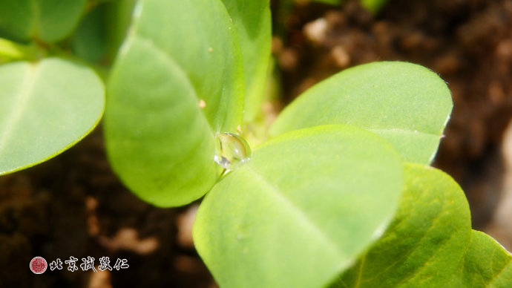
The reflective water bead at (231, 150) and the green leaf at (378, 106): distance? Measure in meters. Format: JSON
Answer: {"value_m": 0.014}
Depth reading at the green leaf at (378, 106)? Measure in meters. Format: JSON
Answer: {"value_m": 0.066}
